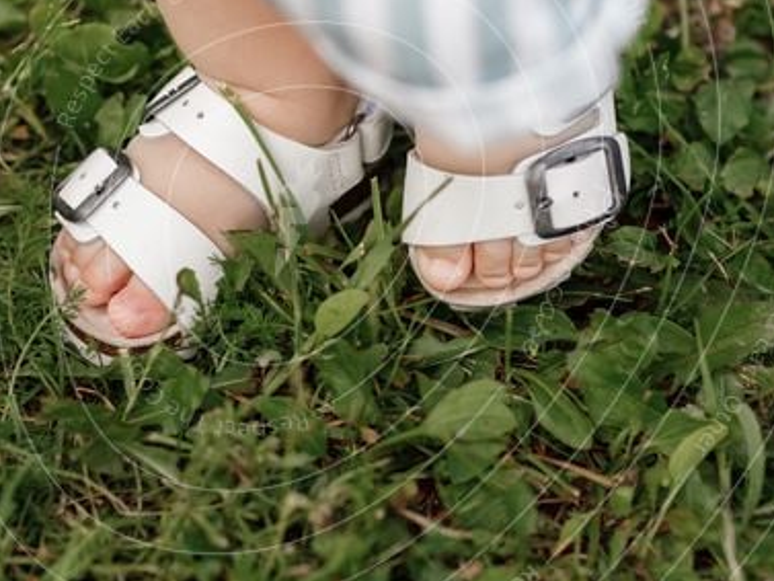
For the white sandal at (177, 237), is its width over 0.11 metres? No
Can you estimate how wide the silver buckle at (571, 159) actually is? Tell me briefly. Somewhere near 0.025 metres.
